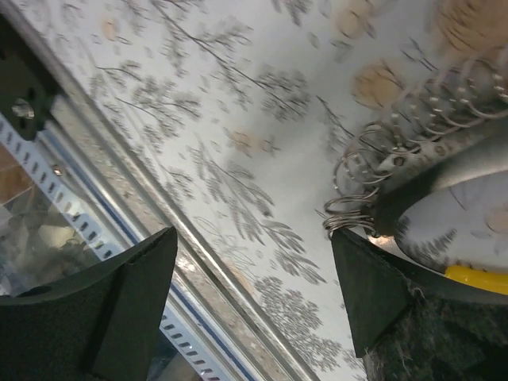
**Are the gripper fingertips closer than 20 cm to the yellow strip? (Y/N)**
Y

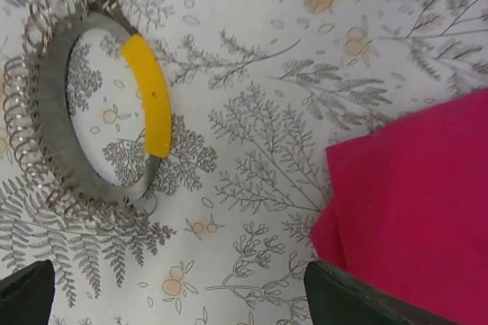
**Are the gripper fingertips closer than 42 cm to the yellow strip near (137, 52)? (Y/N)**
Y

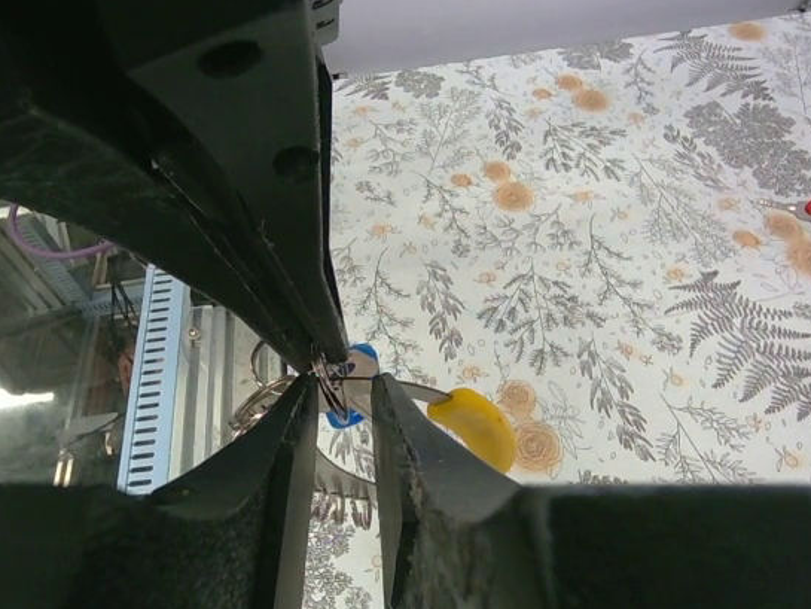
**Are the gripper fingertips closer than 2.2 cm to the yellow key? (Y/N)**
N

